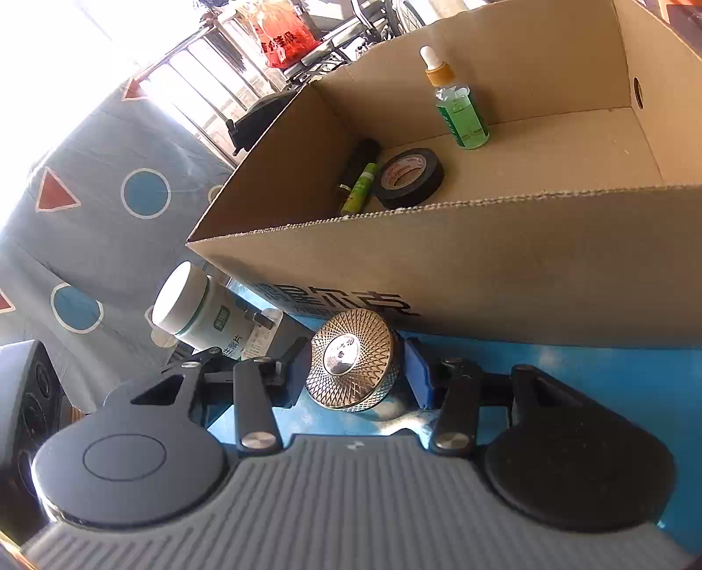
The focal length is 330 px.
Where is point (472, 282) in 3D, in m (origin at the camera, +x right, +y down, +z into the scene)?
(0.044, 0.005, 0.119)

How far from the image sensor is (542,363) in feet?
0.478

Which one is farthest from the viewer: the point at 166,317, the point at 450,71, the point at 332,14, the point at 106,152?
the point at 332,14

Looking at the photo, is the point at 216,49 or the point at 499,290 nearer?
the point at 499,290

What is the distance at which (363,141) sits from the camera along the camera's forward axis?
1.171 ft

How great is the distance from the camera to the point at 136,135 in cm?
108.1

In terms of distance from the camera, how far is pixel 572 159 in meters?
0.200

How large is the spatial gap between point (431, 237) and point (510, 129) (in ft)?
0.739

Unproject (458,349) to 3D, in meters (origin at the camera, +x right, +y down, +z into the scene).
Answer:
(0.060, 0.047, 0.180)

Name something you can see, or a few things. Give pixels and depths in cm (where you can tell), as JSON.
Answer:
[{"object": "green band", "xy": [196, 315]}, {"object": "black tape roll", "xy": [410, 178], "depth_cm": 28.2}, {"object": "green tube", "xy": [360, 189], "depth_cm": 31.4}, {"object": "cardboard box", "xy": [505, 272], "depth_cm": 10.4}, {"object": "green dropper bottle", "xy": [461, 114], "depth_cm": 24.9}, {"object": "ribbed gold lid", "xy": [351, 355], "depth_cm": 14.0}]

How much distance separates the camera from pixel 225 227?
24.6 cm

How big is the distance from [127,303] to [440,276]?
1.306 metres

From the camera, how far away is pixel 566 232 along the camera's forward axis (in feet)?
0.245

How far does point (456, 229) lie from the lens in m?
0.094

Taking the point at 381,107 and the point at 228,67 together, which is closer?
the point at 381,107

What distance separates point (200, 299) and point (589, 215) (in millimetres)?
214

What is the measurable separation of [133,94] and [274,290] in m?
1.458

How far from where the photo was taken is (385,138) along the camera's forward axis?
0.345m
